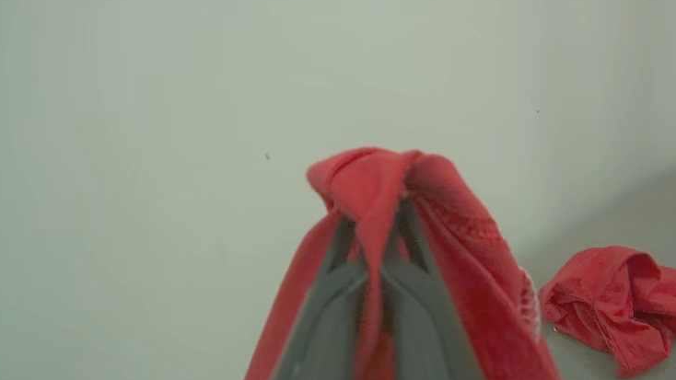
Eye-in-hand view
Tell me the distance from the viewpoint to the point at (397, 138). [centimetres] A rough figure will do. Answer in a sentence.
The point at (397, 138) lies at roughly 70 centimetres from the camera.
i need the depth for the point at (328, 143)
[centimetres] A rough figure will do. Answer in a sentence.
The point at (328, 143) appears at a camera distance of 64 centimetres.
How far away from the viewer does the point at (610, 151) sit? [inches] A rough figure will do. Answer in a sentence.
The distance between the lens and the point at (610, 151) is 39 inches.
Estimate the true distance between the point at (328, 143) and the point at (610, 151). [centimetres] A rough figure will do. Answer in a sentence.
The direct distance between the point at (328, 143) and the point at (610, 151) works out to 75 centimetres.
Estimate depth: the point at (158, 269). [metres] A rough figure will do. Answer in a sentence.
The estimated depth of the point at (158, 269) from the camera is 0.55 metres.
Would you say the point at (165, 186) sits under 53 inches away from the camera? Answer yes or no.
Yes.
